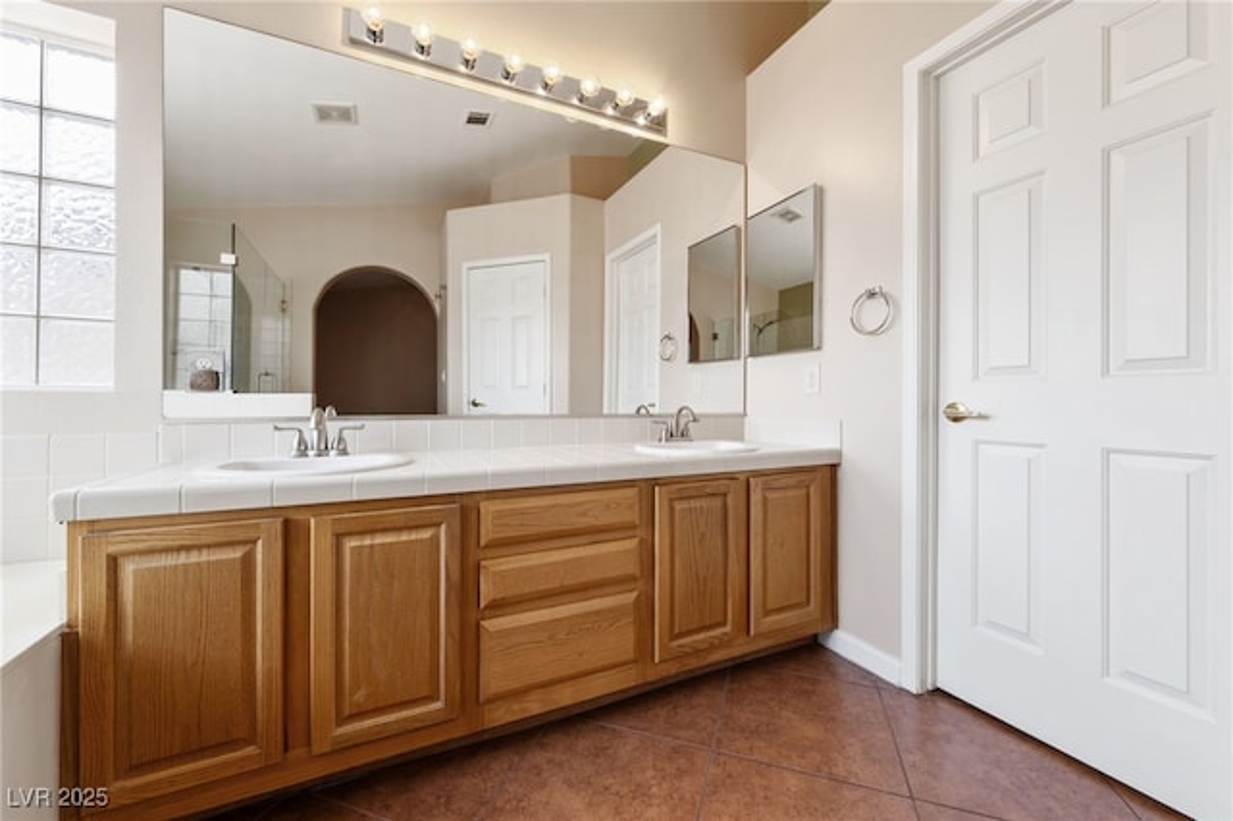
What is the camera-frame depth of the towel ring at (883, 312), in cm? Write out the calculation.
Opposite edges: (871, 286), (871, 337)
Actual size across the line of sight ≈ 18.0 cm
Size in pixels = 337 - 286 = 51 px
Focal length ≈ 550 px
Depth = focal length · actual size / size in pixels = 550 · 18.0 / 51 = 194.1 cm
